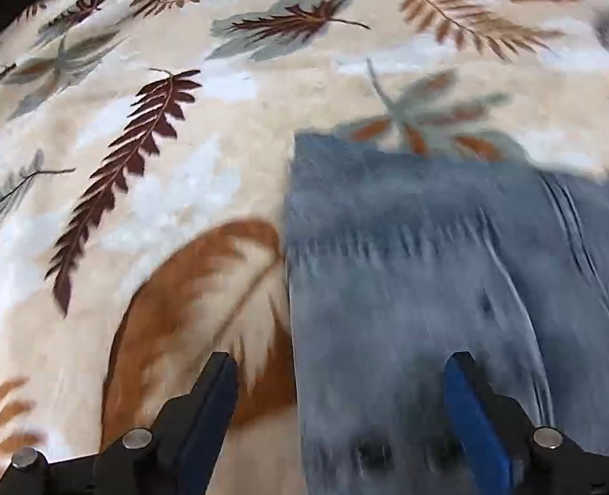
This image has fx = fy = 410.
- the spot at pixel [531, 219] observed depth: 6.2 in
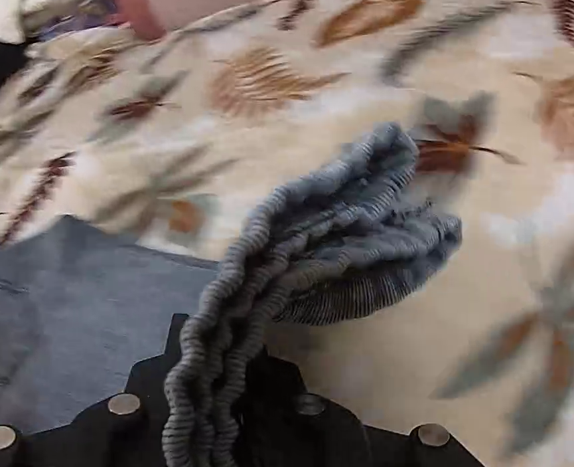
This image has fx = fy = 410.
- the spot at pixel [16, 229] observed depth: 17.0 in
